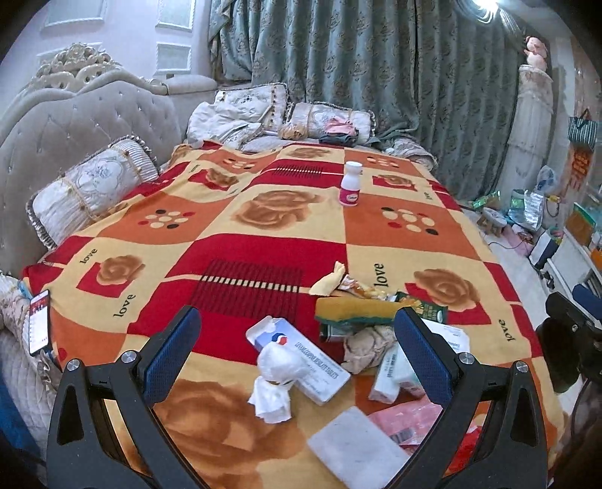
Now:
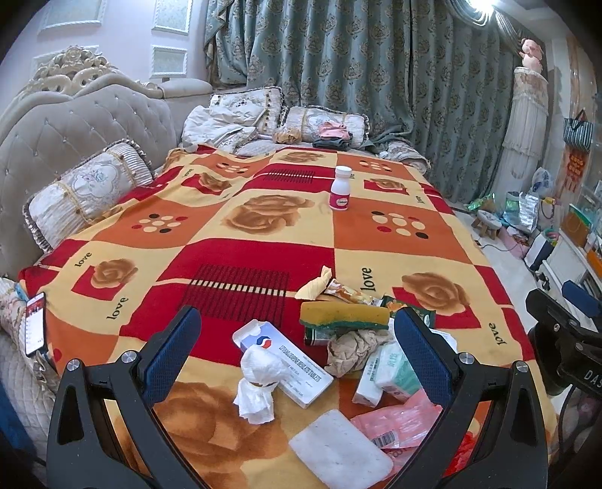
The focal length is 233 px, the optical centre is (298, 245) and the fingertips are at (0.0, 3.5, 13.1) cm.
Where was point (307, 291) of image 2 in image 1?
[321, 287]
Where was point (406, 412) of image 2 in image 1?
[423, 408]
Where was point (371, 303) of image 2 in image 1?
[385, 299]
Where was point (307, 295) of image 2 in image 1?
[322, 291]
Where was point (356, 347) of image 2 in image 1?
[373, 343]
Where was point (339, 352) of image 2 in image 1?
[357, 348]
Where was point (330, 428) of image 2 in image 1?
[349, 426]
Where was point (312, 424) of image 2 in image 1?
[331, 422]
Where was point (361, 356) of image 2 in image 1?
[378, 352]
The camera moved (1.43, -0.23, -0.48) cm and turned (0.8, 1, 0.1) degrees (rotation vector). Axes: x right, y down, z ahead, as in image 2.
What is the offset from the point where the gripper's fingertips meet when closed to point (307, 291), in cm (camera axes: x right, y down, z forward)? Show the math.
Same point in image 1: (321, 287)
Lens distortion: small
Without the rotation = (321, 287) rotated by (-0.8, -1, -0.1) degrees = (317, 290)
Shift in x = 317 - 307 = 10 px
Pixels from centre = 317 - 298 = 19 px
Depth = (focal length * move right - pixels from centre * move ahead) / shift = (233 * 1.43 - 19 * (-0.48)) / 10 = (333.19 - (-9.12)) / 10 = 342.31 / 10 = 34.2 cm
Right of the camera = (x - centre x) * depth / focal length = (307 - 298) * 34.2 / 233 = 1.3 cm
Down from the camera = (y - centre y) * depth / focal length = (291 - 245) * 34.2 / 233 = 6.8 cm
From the fingertips = (right, down, depth) - fingertips = (1.3, 6.8, 34.2) - (0.0, 3.5, 13.1) = (1.3, 3.3, 21.1) cm
Would closing now pinch that exact spot? no
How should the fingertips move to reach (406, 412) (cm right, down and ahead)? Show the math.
Same point in image 1: (423, 408)
Lens distortion: too large to triangulate
Depth by eye ~ 17.6 cm
Right of the camera ~ 11.3 cm
Down from the camera ~ 17.4 cm
From the fingertips = (right, down, depth) - fingertips = (11.3, 17.4, 17.6) - (0.0, 3.5, 13.1) = (11.3, 13.9, 4.5) cm
Would closing now pinch that exact spot? no
